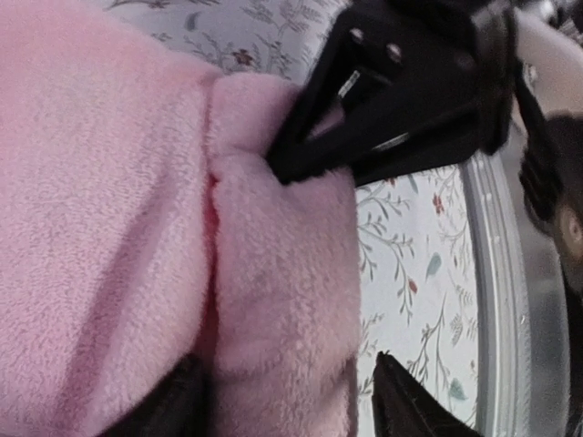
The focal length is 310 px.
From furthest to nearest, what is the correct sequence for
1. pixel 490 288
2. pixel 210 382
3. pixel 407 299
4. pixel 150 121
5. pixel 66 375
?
pixel 490 288 > pixel 407 299 > pixel 150 121 > pixel 210 382 > pixel 66 375

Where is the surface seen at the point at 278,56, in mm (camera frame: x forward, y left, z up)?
(184, 7, 102)

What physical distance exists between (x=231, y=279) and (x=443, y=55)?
0.333 ft

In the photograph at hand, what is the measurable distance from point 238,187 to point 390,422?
0.098 m

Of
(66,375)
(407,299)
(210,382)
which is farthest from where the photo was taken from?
(407,299)

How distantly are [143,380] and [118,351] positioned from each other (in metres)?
0.011

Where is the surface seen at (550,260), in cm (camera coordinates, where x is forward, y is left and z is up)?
(47.8, -54.0, -9.6)

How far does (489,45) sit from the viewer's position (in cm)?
7.3

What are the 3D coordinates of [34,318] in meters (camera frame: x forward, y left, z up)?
(0.071, 0.080, -0.033)

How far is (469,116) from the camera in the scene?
0.097 meters

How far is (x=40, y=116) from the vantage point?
8.8 cm

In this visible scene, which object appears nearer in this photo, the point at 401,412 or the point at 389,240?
the point at 401,412

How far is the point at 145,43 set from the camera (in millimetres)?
129

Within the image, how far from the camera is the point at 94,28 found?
0.115m

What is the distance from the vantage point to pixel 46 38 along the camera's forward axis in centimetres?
9.9

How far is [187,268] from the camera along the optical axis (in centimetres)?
10.0

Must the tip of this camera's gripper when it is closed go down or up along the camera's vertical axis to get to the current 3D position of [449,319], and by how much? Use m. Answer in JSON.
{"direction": "down", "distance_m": 0.025}

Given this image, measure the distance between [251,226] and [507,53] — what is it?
112 mm

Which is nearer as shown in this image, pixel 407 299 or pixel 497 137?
pixel 497 137

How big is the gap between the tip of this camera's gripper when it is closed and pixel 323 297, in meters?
0.027

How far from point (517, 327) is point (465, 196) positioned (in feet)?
0.565

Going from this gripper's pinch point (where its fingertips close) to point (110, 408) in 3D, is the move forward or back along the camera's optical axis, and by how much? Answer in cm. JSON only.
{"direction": "back", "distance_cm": 2.6}

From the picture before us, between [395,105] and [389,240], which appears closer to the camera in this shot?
[395,105]

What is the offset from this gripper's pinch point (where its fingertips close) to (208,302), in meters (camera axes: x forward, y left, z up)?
(0.009, 0.028, 0.021)

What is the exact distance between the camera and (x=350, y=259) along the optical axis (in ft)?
0.353

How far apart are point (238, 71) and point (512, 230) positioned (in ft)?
1.278

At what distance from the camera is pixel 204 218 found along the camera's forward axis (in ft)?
0.364
